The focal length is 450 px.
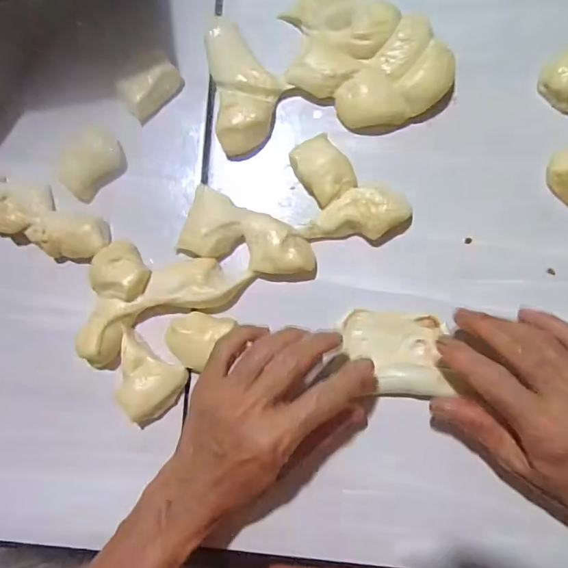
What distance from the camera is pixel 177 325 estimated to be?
0.33 metres

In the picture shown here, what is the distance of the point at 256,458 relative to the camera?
262 millimetres

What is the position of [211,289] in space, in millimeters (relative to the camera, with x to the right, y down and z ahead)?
(-54, 4, 334)

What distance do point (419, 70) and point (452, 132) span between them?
0.502 ft

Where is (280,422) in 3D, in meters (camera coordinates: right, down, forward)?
(-0.002, 0.082, 0.267)

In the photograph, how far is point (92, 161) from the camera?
360 millimetres

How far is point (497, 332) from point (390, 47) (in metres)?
0.23

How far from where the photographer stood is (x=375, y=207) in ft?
1.09

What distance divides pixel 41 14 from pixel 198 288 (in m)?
0.25

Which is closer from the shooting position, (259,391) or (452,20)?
(259,391)

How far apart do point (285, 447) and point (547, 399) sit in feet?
0.50

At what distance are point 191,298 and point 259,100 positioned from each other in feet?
0.53

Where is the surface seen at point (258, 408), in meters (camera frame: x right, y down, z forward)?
(-0.015, 0.075, 0.270)

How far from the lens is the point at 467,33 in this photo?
44.6 cm

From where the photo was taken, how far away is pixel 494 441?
0.29 metres

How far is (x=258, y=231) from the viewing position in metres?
0.34

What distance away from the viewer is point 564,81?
33.2 centimetres

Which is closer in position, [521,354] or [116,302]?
[521,354]

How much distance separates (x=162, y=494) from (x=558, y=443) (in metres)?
0.24

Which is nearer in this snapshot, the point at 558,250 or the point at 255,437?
the point at 255,437

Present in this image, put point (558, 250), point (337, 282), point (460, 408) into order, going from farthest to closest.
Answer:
point (337, 282) > point (558, 250) > point (460, 408)

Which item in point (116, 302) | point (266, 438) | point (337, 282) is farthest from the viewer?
point (337, 282)

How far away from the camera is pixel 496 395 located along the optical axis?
268mm
